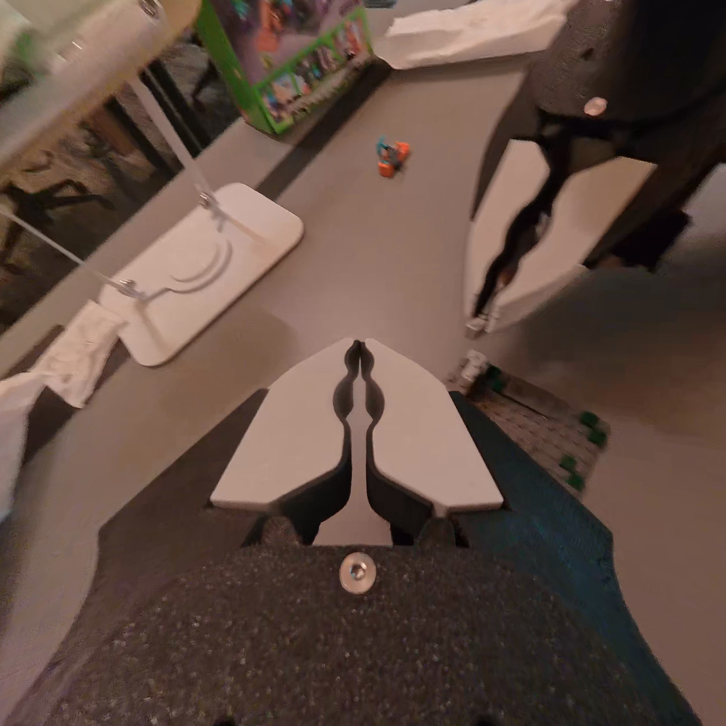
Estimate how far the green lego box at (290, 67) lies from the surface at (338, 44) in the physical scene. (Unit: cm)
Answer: My estimate is 7.7 centimeters.
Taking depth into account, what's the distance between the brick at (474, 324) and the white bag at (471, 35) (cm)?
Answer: Close to 41.0 centimeters.
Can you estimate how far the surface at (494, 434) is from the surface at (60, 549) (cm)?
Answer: About 35.7 centimeters, straight-line.
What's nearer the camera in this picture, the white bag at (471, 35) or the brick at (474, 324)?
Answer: The brick.
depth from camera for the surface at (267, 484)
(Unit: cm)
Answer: It's roughly 6.7 centimeters from the lens.
